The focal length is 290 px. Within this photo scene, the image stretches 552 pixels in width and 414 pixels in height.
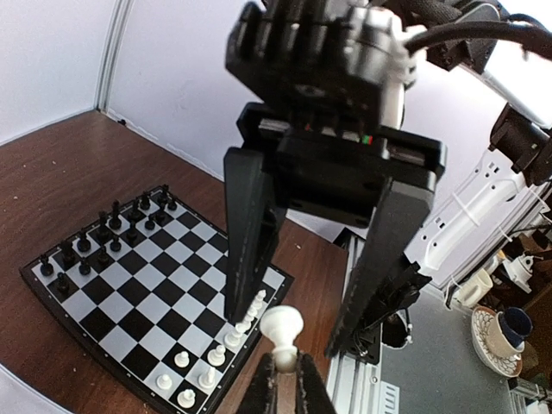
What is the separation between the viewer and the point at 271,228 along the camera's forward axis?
16.6 cm

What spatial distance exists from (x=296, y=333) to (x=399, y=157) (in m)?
0.085

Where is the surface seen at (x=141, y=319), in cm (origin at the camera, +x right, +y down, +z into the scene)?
(-16.2, 11.9, 29.0)

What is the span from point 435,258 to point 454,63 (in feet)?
0.900

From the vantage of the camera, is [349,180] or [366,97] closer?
[366,97]

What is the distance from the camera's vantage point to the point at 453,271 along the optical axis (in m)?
0.610

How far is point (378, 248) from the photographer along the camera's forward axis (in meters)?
0.110

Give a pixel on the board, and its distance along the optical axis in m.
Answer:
(147, 285), 0.327 m

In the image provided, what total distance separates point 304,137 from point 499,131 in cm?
33.2

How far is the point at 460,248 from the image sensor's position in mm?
582

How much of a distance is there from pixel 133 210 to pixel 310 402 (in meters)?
0.401

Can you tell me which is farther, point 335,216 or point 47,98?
point 47,98

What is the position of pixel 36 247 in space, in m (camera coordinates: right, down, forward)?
(-0.332, 0.043, 0.292)

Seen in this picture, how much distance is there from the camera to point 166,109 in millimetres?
617

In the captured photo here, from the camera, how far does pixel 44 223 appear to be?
322 mm

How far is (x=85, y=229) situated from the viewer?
1.110 feet

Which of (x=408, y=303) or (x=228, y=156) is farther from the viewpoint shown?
(x=408, y=303)

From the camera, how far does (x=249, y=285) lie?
0.451ft
